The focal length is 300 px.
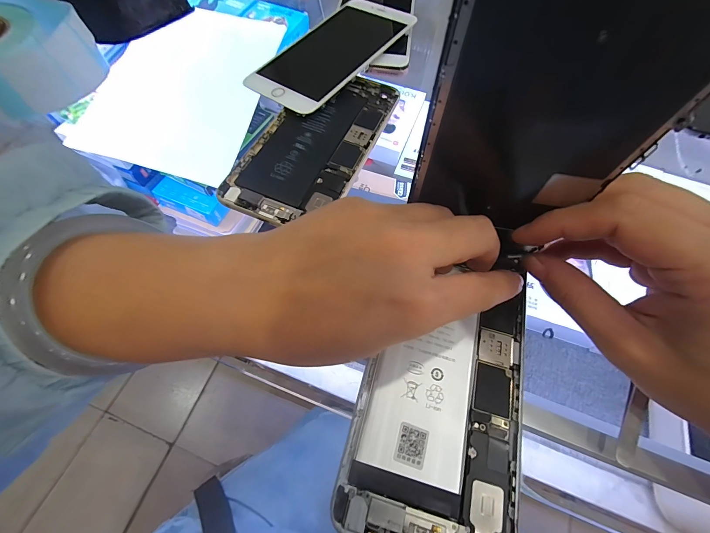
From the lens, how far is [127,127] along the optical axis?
18.97 inches

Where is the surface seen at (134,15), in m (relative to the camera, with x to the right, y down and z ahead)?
(-0.193, -0.220, 0.266)

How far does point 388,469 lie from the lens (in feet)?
0.44

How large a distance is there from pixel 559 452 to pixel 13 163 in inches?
21.78

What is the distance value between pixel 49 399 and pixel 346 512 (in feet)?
0.41

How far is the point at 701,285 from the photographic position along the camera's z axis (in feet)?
0.33

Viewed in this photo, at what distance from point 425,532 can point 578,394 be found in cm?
41.1

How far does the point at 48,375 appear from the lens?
0.12 meters

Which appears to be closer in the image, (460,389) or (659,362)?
(659,362)

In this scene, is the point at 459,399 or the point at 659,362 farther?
the point at 459,399

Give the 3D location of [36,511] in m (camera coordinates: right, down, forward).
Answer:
(-0.865, 0.664, 0.825)

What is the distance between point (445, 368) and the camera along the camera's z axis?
0.15 metres

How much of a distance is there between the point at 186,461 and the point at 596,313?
3.769ft

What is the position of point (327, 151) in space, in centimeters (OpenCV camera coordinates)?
(-1.9, -8.3, 21.9)

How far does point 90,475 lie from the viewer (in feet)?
2.68

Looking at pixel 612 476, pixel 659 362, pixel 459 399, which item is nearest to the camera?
pixel 659 362

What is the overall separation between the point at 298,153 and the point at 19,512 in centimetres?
129.4

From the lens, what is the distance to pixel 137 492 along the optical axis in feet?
2.75

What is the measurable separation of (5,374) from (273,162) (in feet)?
0.55

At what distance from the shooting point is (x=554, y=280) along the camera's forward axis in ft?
0.47

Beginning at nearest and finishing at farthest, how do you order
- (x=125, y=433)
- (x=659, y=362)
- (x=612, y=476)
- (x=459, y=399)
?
(x=659, y=362)
(x=459, y=399)
(x=612, y=476)
(x=125, y=433)

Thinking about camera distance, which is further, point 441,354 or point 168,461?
point 168,461

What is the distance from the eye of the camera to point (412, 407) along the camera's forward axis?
14.6cm
